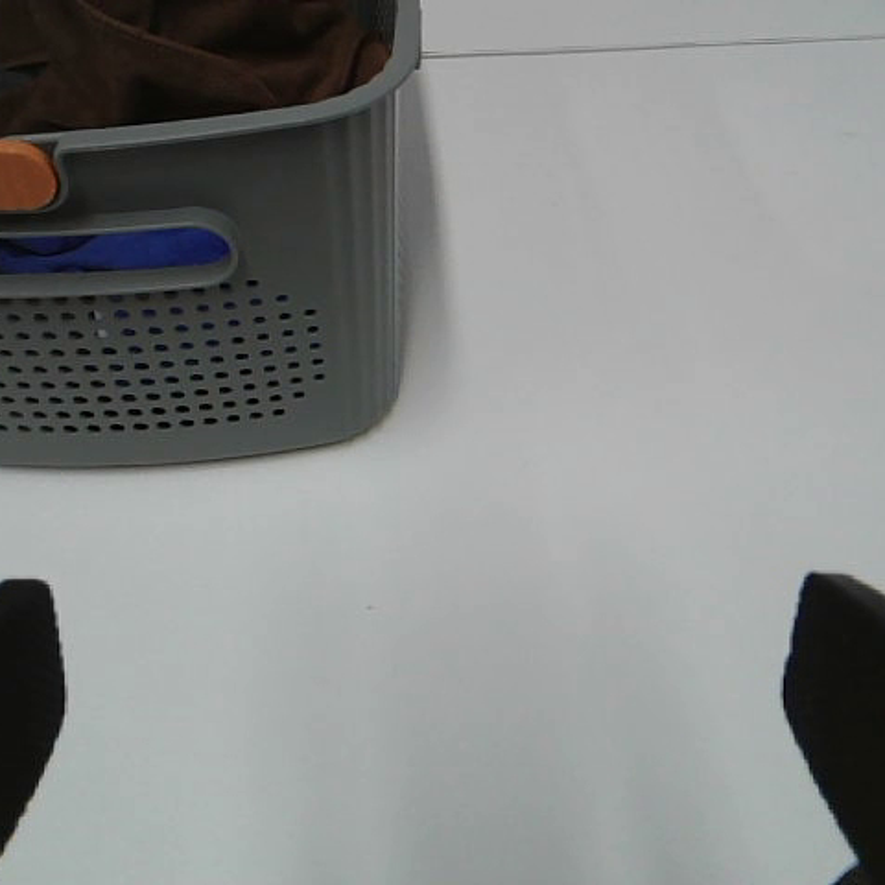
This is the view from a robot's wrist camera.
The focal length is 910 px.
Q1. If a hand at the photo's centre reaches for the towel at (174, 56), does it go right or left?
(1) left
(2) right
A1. 1

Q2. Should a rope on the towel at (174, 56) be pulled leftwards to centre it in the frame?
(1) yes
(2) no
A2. 2

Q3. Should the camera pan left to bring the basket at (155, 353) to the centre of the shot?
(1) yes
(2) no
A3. 1

